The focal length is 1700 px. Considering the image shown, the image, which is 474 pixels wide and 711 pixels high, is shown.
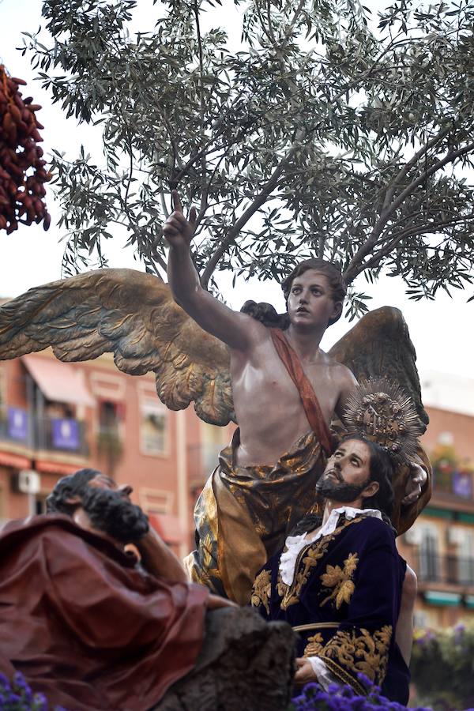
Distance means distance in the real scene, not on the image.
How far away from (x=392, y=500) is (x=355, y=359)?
1.41 meters

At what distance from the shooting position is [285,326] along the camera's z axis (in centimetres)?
753

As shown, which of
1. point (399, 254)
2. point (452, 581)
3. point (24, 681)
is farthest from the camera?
point (452, 581)

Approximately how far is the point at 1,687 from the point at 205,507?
2.99 meters

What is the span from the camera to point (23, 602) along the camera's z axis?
16.3 feet

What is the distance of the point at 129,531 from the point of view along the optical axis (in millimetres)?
5180

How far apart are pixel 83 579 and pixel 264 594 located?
183 cm

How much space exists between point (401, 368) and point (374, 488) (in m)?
1.52

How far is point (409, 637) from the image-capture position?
260 inches

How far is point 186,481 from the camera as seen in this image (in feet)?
89.2

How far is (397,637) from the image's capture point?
21.4ft

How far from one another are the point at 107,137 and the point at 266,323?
168 cm

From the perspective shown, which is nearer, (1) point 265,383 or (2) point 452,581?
(1) point 265,383

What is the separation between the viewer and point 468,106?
27.6 feet

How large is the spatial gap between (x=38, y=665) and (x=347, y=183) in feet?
13.8

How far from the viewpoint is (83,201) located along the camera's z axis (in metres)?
8.73

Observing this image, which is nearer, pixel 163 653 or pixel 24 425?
pixel 163 653

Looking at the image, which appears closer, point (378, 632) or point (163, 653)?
point (163, 653)

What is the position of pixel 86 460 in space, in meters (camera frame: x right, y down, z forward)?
(-2.30, 1.61, 25.97)

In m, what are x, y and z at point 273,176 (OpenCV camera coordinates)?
(0.18, -0.89, 8.44)

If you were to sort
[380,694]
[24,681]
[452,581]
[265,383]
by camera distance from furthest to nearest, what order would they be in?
[452,581] → [265,383] → [380,694] → [24,681]

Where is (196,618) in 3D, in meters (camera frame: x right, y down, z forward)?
(-0.12, 0.77, 4.94)

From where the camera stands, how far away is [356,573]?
20.7ft
